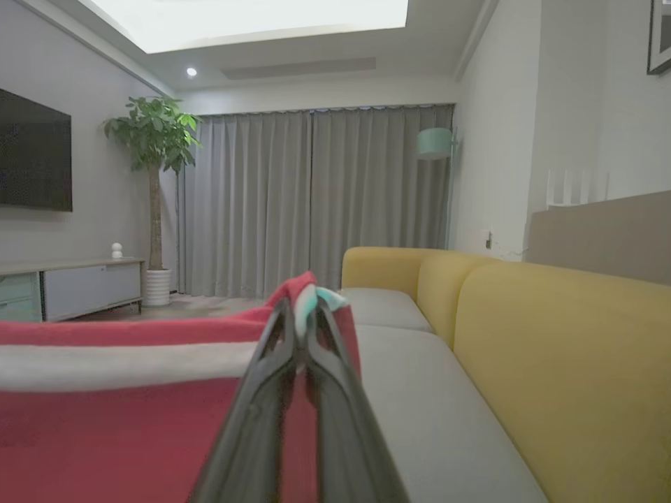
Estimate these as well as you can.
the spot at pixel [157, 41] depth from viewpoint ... 2.8 m.
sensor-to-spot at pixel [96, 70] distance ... 2.7 m.
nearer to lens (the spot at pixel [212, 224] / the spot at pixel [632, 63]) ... The spot at pixel [632, 63].
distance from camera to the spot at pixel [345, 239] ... 3.7 m.
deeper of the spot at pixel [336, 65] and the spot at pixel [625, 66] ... The spot at pixel [336, 65].
